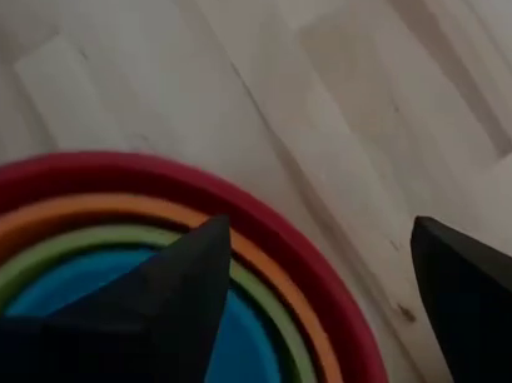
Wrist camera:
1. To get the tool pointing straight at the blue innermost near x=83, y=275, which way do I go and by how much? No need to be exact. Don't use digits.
one hundred ten millimetres left and sixty-nine millimetres down
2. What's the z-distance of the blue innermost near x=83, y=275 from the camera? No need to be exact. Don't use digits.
two hundred two millimetres
